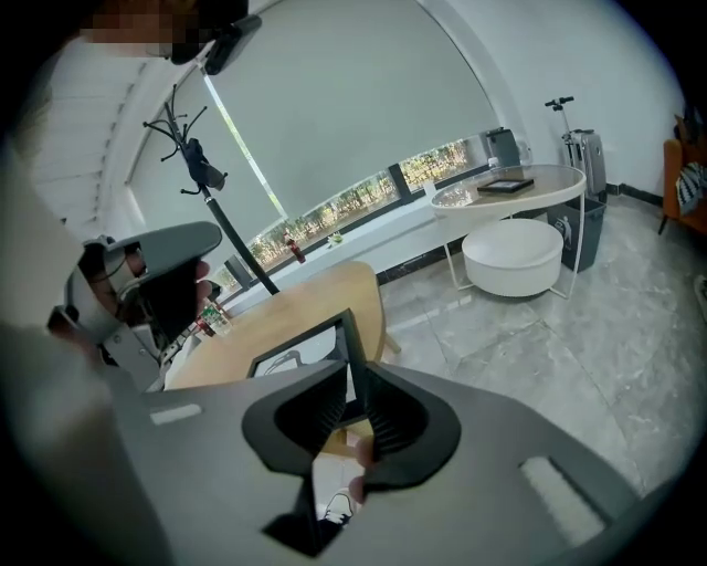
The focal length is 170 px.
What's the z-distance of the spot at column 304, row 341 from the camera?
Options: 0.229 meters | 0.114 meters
0.229 meters
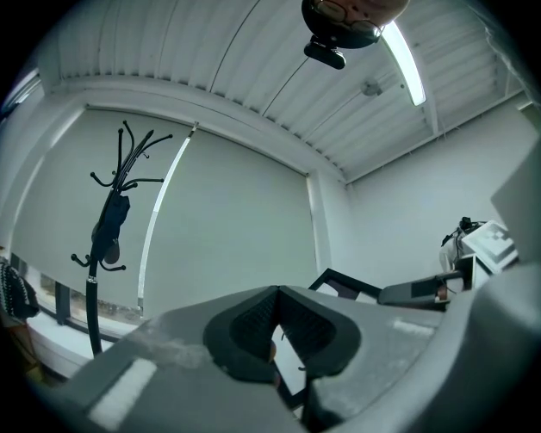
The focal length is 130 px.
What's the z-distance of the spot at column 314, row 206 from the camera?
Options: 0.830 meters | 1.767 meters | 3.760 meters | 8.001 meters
1.767 meters
